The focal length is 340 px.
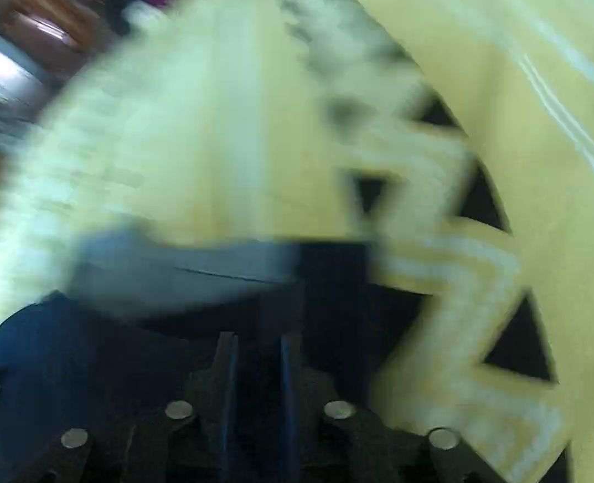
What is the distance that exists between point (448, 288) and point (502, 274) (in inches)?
1.04

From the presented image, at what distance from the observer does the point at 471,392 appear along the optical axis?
0.114 meters

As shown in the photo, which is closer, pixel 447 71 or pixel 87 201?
pixel 447 71

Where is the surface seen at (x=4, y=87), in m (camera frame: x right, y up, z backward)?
(-1.920, 1.112, -1.515)

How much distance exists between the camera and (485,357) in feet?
0.389

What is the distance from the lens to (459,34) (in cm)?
20.8

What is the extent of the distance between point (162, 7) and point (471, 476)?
1440 mm

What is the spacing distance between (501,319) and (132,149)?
39.7 cm

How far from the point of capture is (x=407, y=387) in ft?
0.420

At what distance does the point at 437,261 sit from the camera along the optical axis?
0.148 meters

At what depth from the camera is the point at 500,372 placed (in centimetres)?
11.2

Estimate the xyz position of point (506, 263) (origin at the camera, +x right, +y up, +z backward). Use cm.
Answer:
(9.3, -0.8, -13.2)

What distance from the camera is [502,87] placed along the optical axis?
0.550ft

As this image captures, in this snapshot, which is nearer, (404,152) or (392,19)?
(404,152)

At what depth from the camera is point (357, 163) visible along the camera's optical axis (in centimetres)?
19.7

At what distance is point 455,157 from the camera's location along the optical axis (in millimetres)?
166

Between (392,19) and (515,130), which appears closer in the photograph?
(515,130)

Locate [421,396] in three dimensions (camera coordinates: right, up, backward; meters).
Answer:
(0.052, -0.061, -0.123)

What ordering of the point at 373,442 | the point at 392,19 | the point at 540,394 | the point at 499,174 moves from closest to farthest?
1. the point at 373,442
2. the point at 540,394
3. the point at 499,174
4. the point at 392,19

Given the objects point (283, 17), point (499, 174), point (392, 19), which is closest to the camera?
point (499, 174)

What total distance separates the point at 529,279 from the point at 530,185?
4.9 cm

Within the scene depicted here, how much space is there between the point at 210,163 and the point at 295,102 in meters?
0.085

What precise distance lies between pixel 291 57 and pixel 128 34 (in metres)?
1.257
